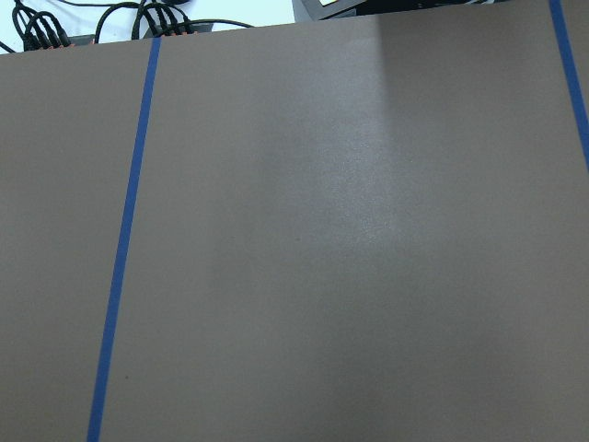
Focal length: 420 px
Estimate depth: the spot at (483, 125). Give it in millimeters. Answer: 370mm
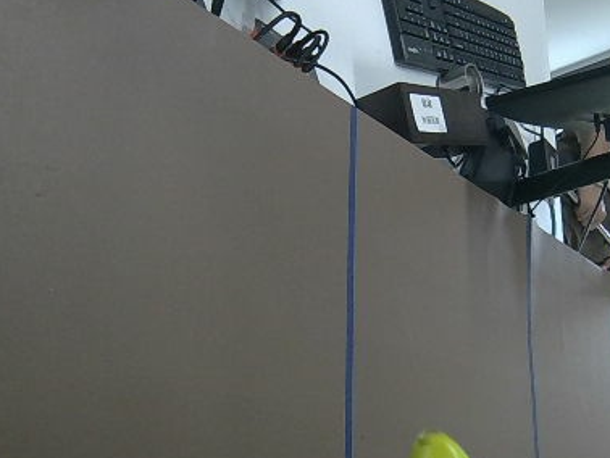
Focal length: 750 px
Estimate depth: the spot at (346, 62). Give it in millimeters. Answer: 991mm
